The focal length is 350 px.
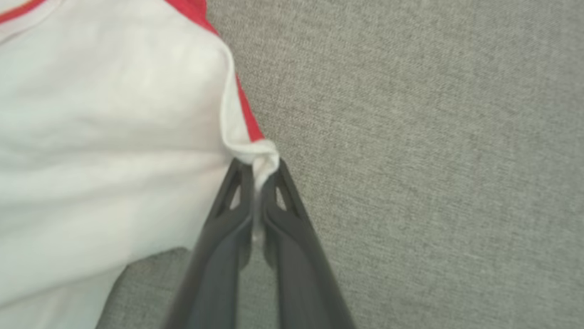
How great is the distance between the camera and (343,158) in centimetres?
13.9

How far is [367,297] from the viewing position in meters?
0.14

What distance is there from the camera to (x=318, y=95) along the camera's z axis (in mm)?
138

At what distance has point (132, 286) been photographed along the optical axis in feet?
0.40

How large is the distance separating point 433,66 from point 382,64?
0.074 ft

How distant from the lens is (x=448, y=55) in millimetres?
153

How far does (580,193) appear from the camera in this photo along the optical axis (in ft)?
0.54

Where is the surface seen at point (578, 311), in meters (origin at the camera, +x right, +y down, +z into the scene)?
(0.116, 0.059, 0.160)

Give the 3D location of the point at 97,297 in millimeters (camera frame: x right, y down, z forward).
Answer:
(-66, 45, 115)

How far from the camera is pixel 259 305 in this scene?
0.13 m

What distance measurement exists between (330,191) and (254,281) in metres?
0.04

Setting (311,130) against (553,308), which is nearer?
(311,130)

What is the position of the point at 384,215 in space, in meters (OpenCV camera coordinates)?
(0.035, 0.019, 0.141)

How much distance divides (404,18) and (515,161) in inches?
2.94

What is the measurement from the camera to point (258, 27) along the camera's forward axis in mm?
135

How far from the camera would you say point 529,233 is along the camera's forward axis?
0.510 feet

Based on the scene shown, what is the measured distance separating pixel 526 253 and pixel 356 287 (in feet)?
0.24

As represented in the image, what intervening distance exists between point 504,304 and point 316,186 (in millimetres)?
88

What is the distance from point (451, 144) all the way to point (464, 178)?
14mm
